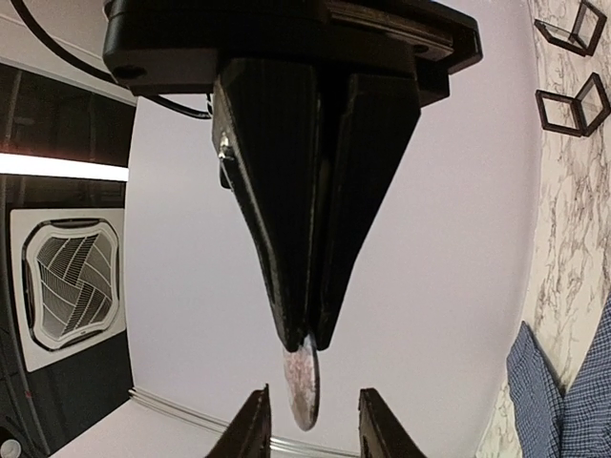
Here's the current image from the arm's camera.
Moving straight along its axis, the tool tip reaches the level of the thin pale round disc near (302, 374) after 0.2 in.
You point straight at the thin pale round disc near (302, 374) after moving 0.2 in left and 0.3 in up.
